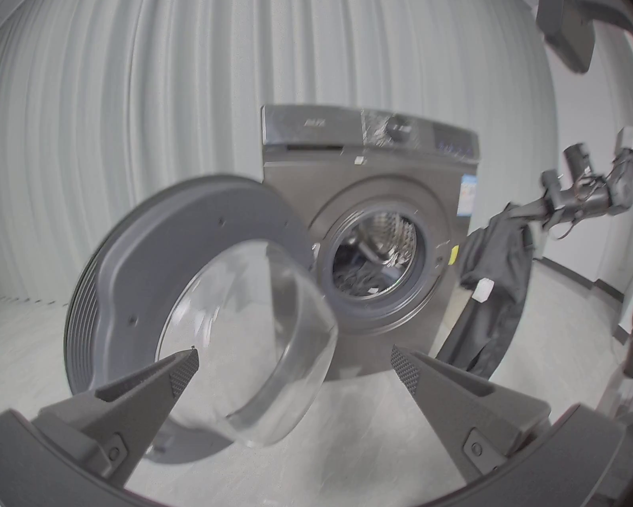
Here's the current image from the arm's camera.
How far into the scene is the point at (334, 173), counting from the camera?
16.7in

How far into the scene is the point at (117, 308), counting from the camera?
4.4in

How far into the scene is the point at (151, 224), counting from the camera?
5.3in

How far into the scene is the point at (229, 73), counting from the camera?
25.2in

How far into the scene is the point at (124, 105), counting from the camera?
21.6in

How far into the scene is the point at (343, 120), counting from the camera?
15.1in

